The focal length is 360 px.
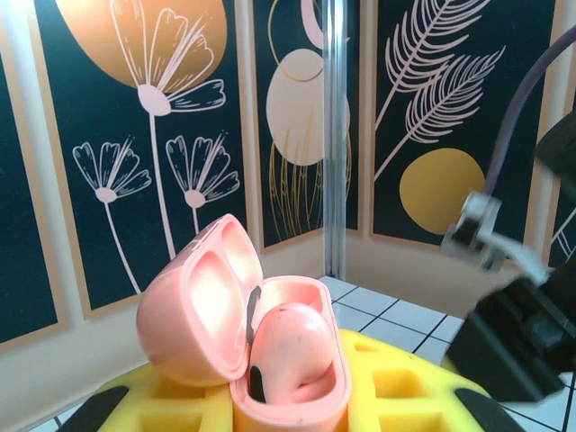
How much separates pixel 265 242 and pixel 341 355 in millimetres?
698

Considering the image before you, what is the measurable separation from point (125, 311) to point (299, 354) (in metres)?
0.566

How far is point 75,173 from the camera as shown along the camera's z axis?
47.8cm

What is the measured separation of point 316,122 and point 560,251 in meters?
0.540

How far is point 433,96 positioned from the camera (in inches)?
27.73

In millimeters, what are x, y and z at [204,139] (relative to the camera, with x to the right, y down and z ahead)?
(-142, -137, 618)

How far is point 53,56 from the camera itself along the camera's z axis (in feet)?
1.445

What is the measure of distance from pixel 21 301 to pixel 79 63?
317 mm

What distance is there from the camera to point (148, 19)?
0.518 m

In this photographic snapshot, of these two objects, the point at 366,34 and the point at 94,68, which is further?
the point at 366,34

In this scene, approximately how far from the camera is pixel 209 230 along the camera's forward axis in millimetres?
86

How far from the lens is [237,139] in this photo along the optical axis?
67.0 centimetres

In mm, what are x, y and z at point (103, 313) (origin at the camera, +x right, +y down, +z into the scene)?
(-275, 144, 531)

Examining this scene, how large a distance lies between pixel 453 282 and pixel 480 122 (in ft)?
1.070

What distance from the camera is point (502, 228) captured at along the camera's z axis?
668 millimetres

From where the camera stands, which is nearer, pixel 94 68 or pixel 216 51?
pixel 94 68

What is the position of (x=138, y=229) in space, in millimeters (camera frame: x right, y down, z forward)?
(-231, 17, 553)

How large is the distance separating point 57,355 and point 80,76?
15.05 inches

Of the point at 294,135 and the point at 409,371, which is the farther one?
the point at 294,135

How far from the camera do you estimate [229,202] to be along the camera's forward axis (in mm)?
680

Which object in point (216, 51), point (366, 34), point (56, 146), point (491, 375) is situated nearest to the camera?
point (491, 375)

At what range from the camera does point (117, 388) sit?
0.219 ft

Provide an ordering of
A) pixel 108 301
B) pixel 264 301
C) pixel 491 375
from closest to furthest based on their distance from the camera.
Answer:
pixel 264 301
pixel 491 375
pixel 108 301
